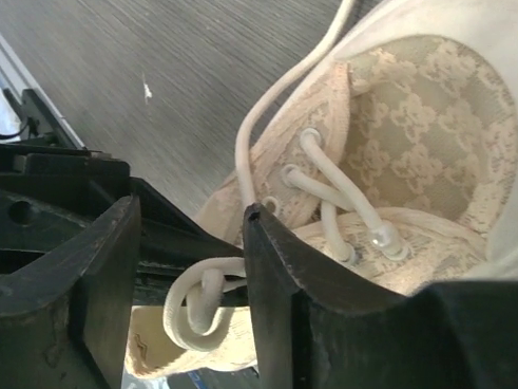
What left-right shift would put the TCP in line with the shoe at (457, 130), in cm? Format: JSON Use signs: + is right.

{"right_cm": 8.0}

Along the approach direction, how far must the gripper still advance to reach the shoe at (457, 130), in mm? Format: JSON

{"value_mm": 10}

